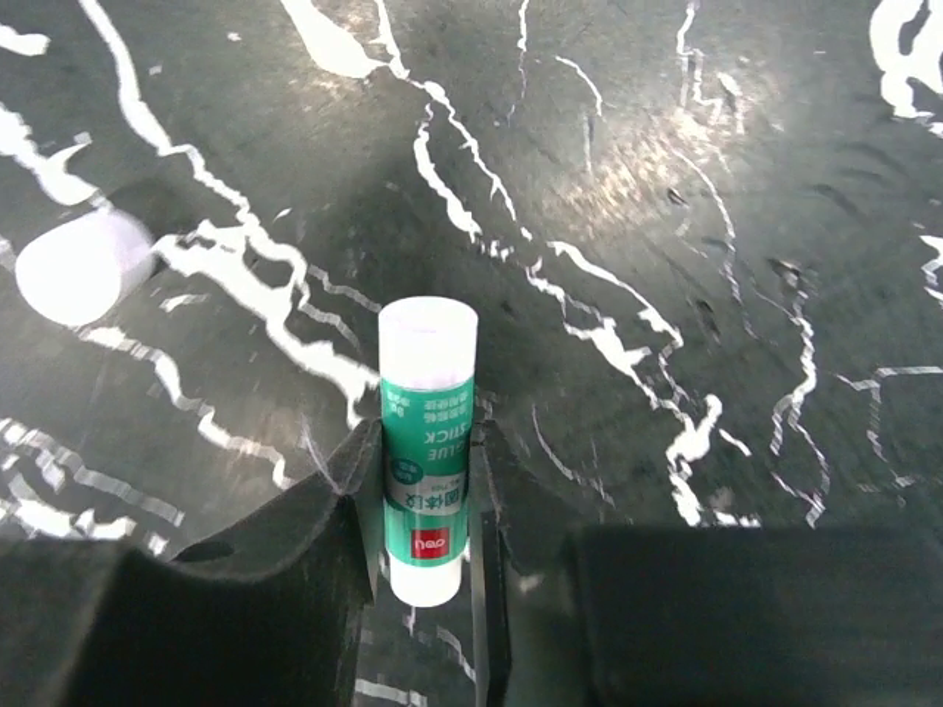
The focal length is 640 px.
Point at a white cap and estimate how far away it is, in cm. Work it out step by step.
Pixel: (83, 268)
Edges: (32, 308), (136, 221)
Size in pixels = sqrt((136 - 32)^2 + (308 - 221)^2) = 136 px
Real size ≈ 2.9 cm
Depth = focal length * real size / size in pixels = 640 * 2.9 / 136 = 13.6 cm
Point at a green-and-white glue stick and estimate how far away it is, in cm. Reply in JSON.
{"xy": [428, 442], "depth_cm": 13.1}
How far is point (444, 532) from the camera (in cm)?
14.4
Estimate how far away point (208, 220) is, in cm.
15.1
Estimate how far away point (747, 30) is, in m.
0.135
